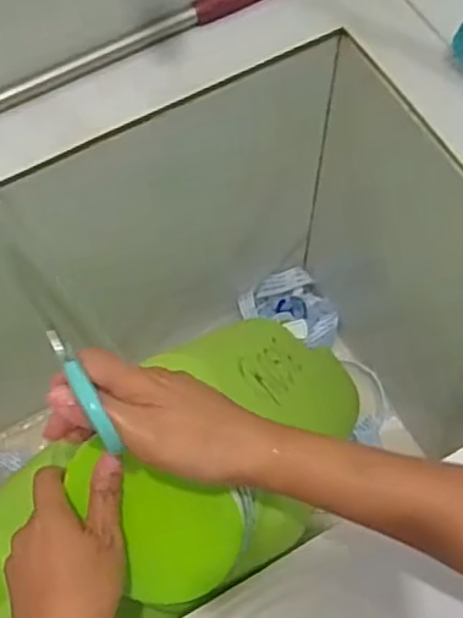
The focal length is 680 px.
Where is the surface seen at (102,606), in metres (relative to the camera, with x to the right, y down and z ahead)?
(-0.072, 0.163, 0.356)

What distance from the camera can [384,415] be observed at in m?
0.944

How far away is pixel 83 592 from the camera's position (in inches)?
14.10

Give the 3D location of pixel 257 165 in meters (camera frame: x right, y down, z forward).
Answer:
(0.032, -0.172, 0.879)

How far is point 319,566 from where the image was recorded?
1.545 ft

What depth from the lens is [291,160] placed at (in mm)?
881

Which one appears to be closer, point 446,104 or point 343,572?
point 343,572

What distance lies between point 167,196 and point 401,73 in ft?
1.050

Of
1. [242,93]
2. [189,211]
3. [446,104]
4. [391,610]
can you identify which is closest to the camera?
[391,610]

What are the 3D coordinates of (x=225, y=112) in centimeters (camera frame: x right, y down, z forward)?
(-0.6, -21.7, 82.1)

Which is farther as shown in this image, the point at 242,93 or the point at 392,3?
the point at 242,93

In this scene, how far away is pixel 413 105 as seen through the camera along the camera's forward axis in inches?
25.59

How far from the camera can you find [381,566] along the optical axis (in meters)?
0.462

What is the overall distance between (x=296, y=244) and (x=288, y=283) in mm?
54

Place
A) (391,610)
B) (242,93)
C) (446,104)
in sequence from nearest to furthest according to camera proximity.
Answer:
(391,610) → (446,104) → (242,93)

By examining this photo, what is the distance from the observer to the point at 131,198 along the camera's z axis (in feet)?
2.769

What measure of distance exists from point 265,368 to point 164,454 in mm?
217

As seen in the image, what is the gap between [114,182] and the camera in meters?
0.816

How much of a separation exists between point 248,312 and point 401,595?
541mm

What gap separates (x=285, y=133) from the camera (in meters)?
0.853

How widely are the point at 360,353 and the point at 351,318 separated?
0.175 ft

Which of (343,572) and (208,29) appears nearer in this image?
(343,572)

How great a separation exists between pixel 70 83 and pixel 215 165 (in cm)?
22.4
